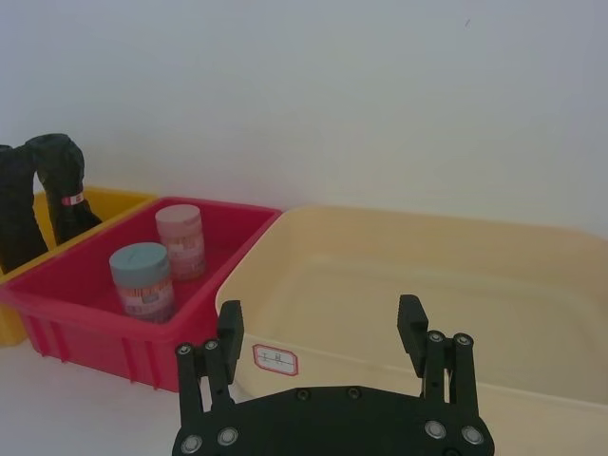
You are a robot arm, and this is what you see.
- Guess how far the spot at (424, 42) is from the lens. Measure in mm. No need to be exact. Answer in JSON.
- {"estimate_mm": 370}
- Guess how far the spot at (367, 316) is from the lens. Measure in mm. No need to be exact. Answer in JSON.
- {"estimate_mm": 391}
- Guess how far the spot at (456, 436) is from the lens. Measure in mm. No need to be exact. Answer in JSON.
- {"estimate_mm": 97}
- Guess how far the spot at (312, 19) is from the lens. Measure in mm. No need to be exact. Answer in JSON.
- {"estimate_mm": 390}
- Guess how far the spot at (586, 152) is from the lens. Measure in mm. No need to be exact. Answer in JSON.
- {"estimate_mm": 366}
- Guess how far the spot at (342, 240) is from the lens. Measure in mm. No need to be exact. Answer in JSON.
- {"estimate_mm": 471}
- Tell me how far into the scene the spot at (427, 145) sits, measured from the camera. Measure in mm. No need to be exact. Answer in JSON.
- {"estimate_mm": 410}
- Find the real distance, not the image one, between the spot at (586, 152) and the spot at (456, 436). Measure in mm. No need to be exact. Answer in JSON.
- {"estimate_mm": 382}
